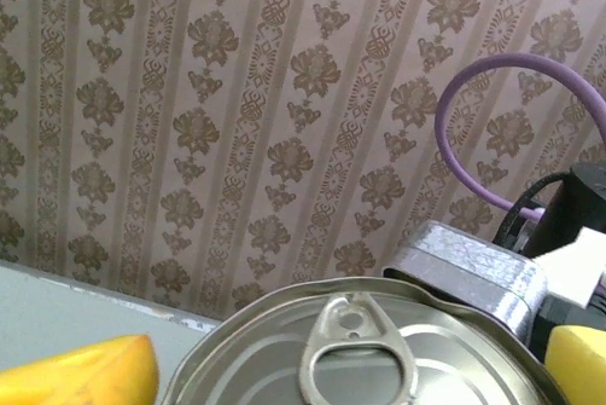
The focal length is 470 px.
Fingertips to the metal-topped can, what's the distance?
6 millimetres
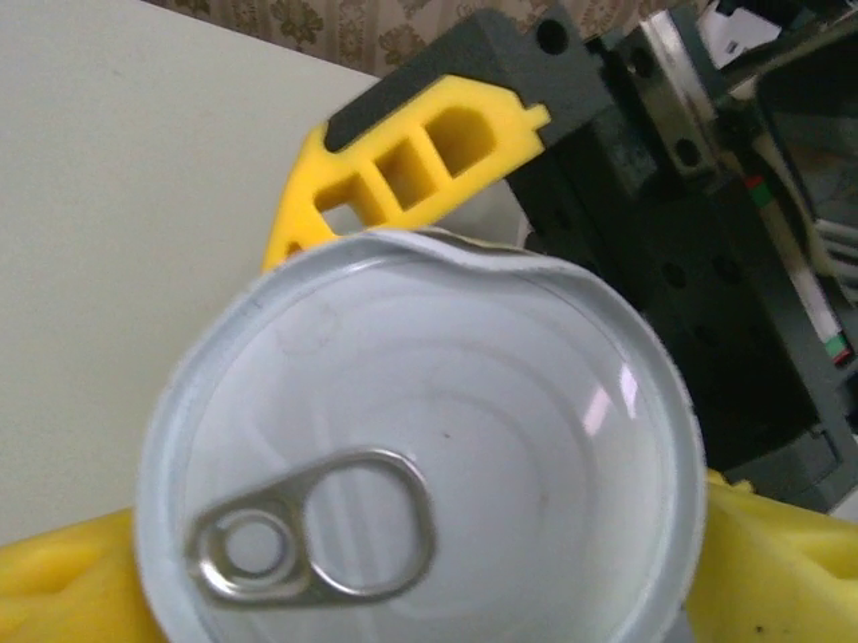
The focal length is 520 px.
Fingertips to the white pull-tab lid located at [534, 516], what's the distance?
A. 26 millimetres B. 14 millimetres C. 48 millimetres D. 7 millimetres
A
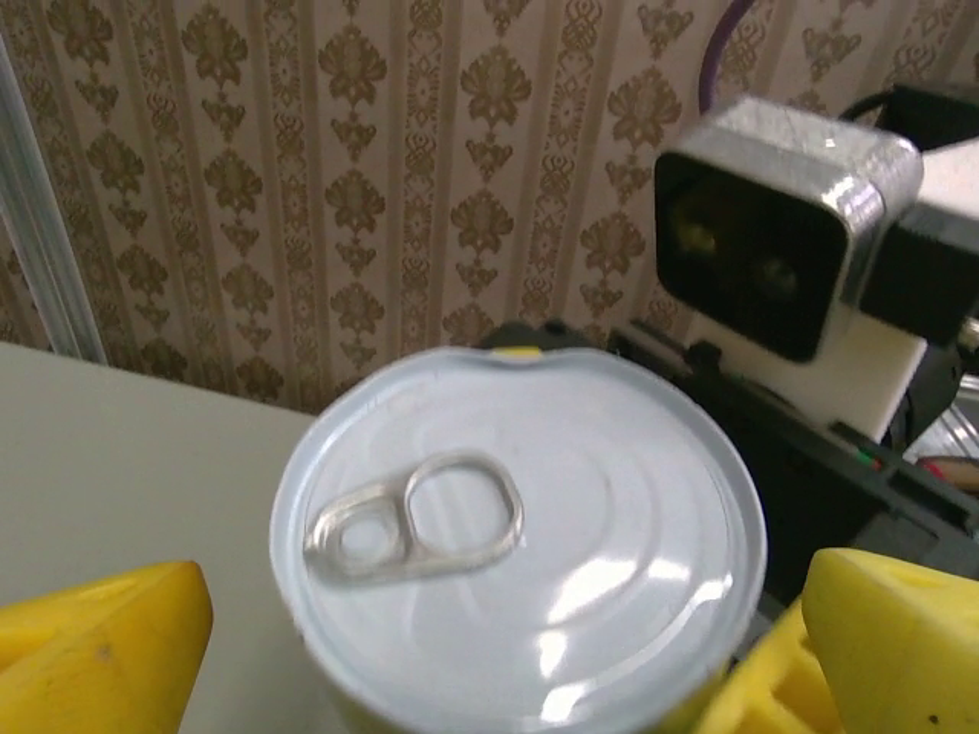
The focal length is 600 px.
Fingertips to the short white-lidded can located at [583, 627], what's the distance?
16 millimetres
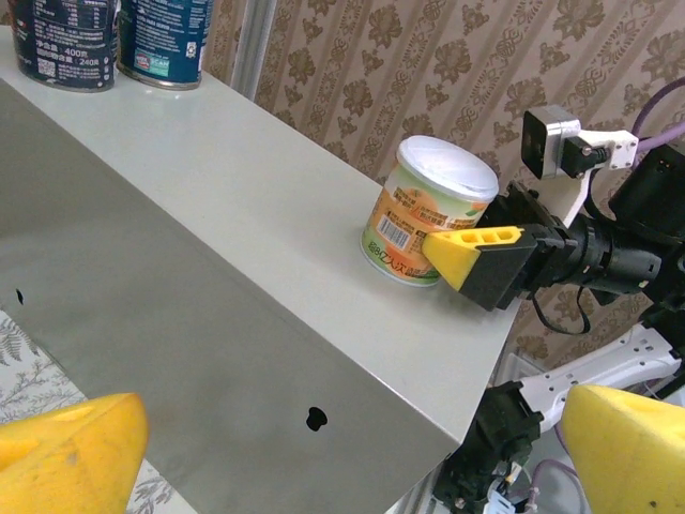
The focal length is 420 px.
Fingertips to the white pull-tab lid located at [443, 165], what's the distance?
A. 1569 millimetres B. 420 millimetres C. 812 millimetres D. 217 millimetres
D
